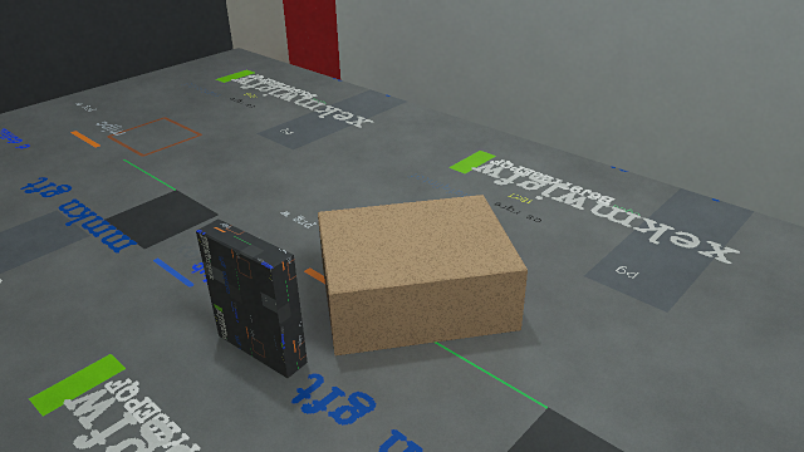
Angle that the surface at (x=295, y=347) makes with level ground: 90°
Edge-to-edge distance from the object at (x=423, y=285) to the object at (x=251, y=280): 0.015m
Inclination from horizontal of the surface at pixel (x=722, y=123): 90°
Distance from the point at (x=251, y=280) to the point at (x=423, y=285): 0.087m
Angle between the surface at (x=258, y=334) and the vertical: 0°
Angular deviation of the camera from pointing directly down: 58°
